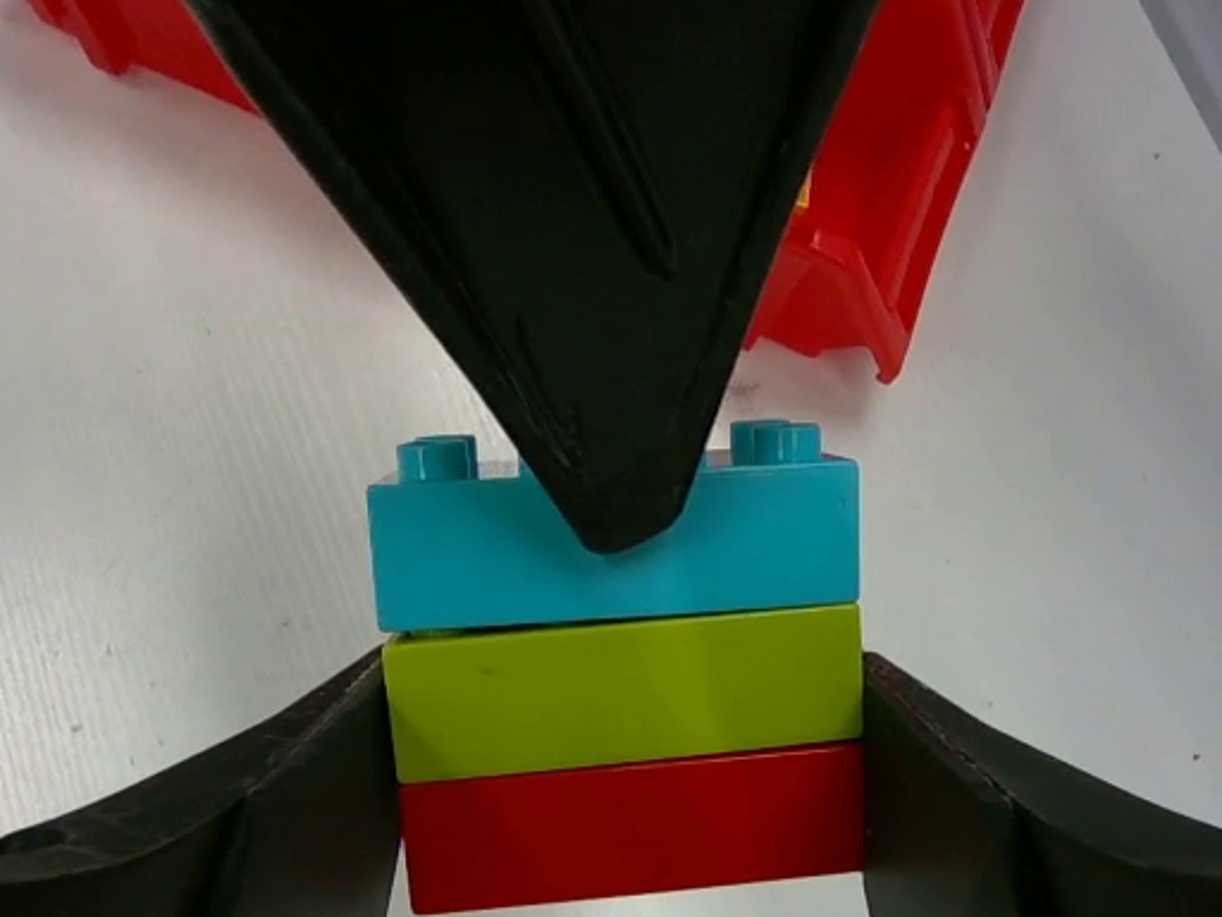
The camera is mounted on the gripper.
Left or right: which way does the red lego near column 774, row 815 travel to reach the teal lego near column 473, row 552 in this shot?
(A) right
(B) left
B
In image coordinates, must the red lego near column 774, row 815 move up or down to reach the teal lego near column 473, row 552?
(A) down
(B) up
B
